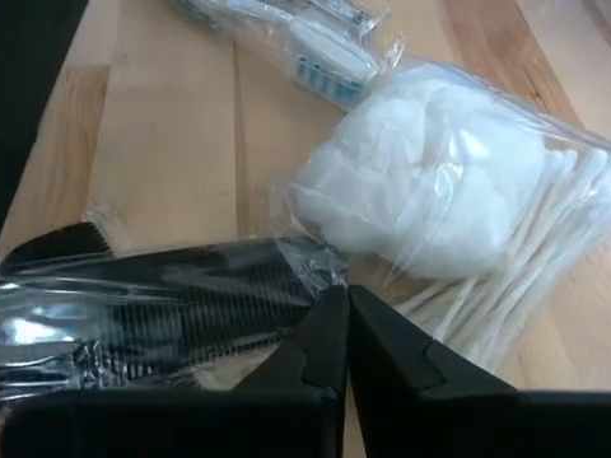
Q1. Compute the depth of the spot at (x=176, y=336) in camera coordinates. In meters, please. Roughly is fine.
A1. 0.11 meters

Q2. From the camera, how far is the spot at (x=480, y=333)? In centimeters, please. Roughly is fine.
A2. 12 centimeters

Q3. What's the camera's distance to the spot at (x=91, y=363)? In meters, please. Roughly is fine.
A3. 0.11 meters

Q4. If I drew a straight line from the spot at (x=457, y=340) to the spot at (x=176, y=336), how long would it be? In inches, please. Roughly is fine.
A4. 3 inches

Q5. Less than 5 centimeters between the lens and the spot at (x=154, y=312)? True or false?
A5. false

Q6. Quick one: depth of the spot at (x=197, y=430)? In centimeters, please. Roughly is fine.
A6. 3 centimeters

